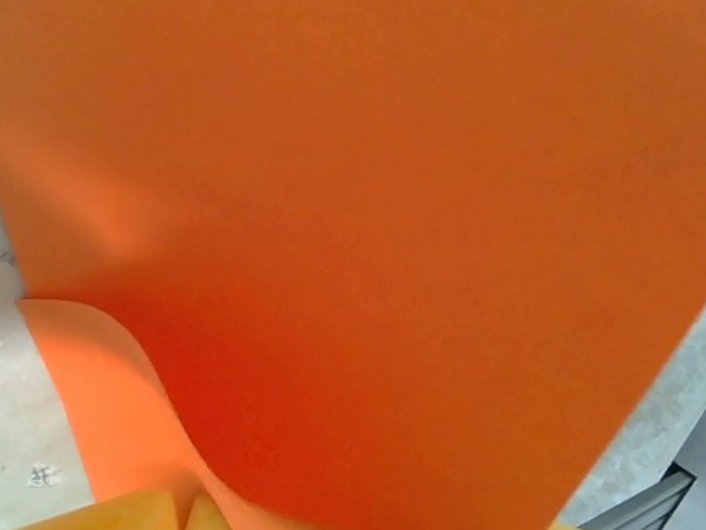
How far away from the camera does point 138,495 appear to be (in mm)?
83

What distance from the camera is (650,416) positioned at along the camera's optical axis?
1.272ft

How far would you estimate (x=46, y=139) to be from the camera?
0.084m

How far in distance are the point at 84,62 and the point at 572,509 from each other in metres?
0.391

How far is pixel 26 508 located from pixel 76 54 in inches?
3.81

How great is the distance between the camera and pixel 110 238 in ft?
0.294

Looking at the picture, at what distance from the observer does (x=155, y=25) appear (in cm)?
7.5

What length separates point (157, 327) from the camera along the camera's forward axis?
0.292ft

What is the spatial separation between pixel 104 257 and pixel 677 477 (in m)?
0.610

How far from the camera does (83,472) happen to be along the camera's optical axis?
0.130 m

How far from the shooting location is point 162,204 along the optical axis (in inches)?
3.34

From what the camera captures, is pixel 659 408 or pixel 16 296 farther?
pixel 659 408

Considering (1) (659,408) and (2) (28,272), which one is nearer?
(2) (28,272)

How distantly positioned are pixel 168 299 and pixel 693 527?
0.634m

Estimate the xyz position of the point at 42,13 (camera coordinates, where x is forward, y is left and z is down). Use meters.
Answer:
(0.075, 0.038, -0.031)

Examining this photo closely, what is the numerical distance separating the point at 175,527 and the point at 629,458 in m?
0.384

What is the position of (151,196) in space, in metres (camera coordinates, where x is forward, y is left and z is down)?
(0.085, 0.027, -0.009)

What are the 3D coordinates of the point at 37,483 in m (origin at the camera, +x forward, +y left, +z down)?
(0.124, 0.065, 0.045)

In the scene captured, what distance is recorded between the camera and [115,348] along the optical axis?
0.094 meters
